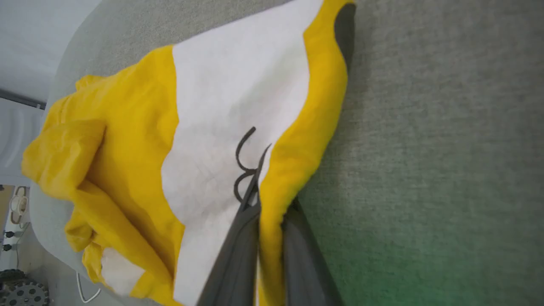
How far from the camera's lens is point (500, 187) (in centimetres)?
6.4

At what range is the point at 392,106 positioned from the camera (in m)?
0.081

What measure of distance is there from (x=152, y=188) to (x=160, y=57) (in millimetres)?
78

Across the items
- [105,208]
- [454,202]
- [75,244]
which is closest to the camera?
[454,202]

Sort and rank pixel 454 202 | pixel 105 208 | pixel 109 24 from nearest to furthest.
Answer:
pixel 454 202 < pixel 105 208 < pixel 109 24

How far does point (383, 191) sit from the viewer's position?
0.265 ft

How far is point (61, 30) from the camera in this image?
2.077 feet

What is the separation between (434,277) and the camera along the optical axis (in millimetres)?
71

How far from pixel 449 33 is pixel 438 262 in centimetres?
8.3

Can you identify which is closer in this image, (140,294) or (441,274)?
(441,274)

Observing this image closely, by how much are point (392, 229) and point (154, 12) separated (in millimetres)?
247

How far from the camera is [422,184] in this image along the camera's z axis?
0.075 metres

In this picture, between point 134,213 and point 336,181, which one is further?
point 134,213

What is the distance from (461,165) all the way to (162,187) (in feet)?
0.458

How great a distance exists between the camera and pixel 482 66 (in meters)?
0.068

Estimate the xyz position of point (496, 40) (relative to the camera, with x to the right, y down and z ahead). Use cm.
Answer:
(7.7, -3.8, 6.7)

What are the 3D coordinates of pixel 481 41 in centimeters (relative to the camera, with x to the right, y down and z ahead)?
(7.4, -3.9, 6.9)

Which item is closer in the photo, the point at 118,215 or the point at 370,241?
the point at 370,241

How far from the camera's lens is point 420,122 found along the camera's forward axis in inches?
3.00

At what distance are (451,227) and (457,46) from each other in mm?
65

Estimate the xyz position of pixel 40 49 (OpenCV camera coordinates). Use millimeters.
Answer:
(-820, -366, 695)

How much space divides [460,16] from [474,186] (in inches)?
2.42

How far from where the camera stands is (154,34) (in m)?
0.177
